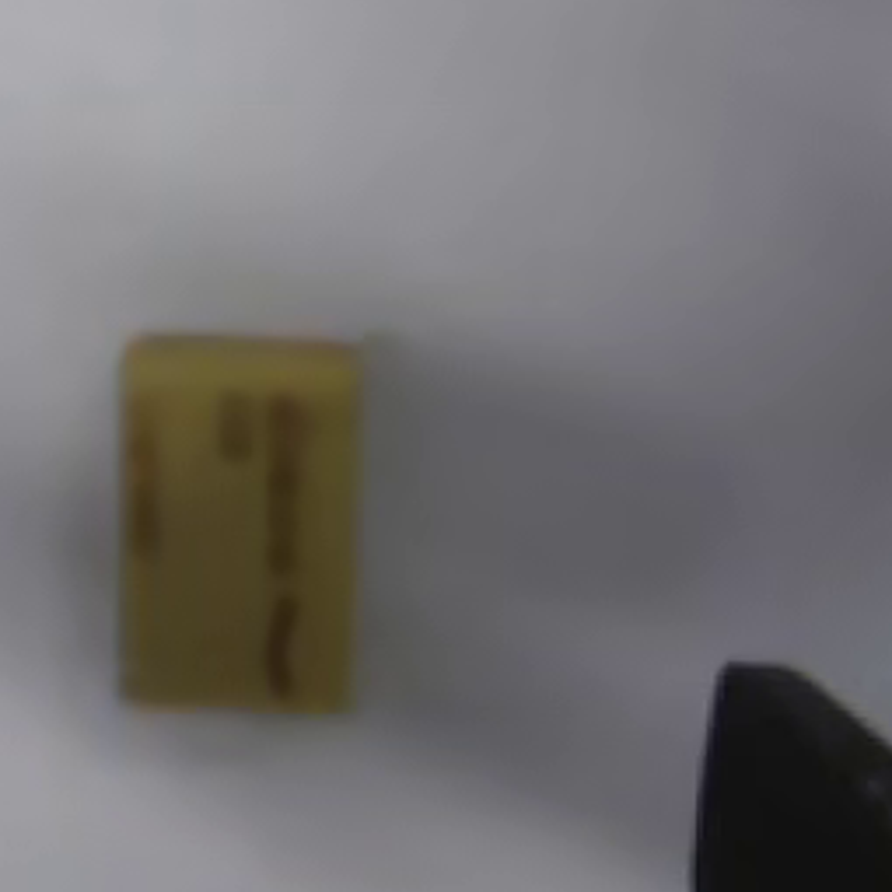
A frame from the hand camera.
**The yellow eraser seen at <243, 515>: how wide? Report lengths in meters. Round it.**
Around 0.02m.

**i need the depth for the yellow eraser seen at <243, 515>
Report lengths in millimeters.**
Around 149mm.

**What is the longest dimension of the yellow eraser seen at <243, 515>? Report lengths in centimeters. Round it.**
Around 3cm.

